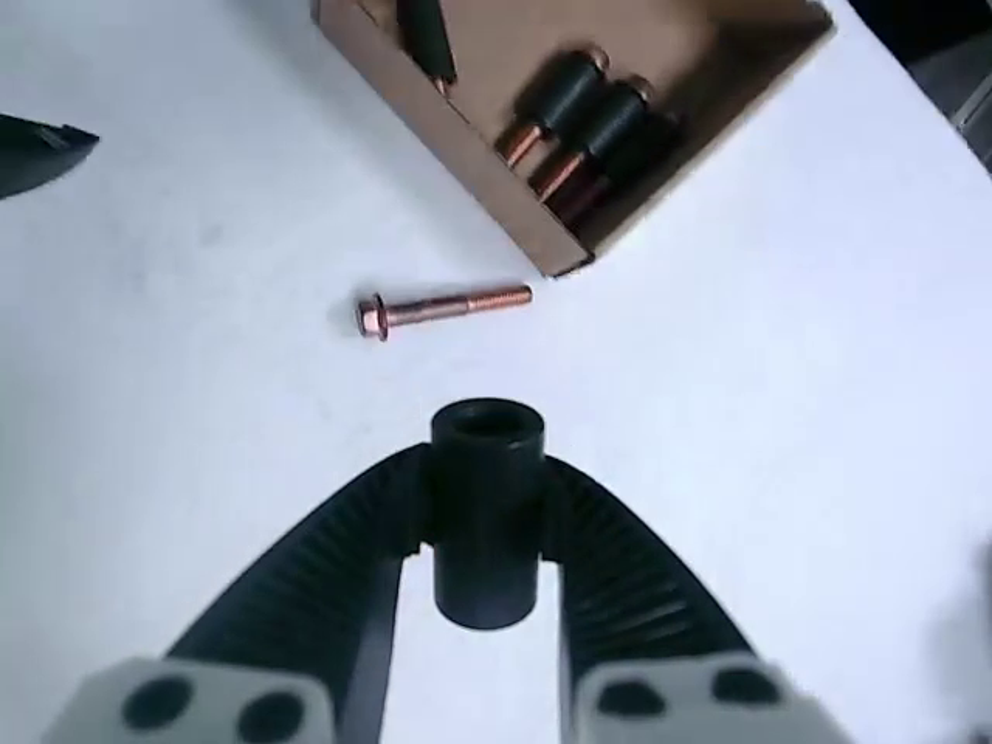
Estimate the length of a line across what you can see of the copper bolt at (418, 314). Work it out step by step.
Physical size ≈ 6.0 cm
Endpoints: (357, 318), (499, 309)
Size in the image = √((499 - 357)² + (318 - 309)²) = 142 px
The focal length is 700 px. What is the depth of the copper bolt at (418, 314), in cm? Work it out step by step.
Depth = focal length · physical size / size in the image = 700 · 6.0 / 142 = 29.6 cm
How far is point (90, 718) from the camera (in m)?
0.07
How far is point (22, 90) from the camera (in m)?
0.26
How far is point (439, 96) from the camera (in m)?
0.26
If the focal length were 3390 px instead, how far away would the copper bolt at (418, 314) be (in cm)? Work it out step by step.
Depth = focal length · physical size / size in the image = 3390 · 6.0 / 142 = 143.2 cm
